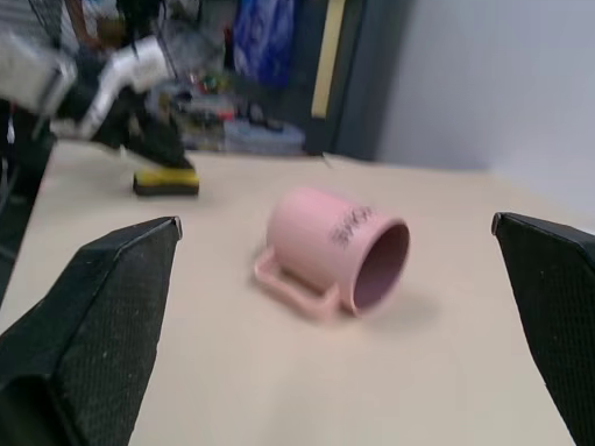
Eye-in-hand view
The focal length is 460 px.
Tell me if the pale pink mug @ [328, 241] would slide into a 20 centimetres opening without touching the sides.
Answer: Yep.
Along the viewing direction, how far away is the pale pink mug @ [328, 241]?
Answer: Roughly 0.321 metres.
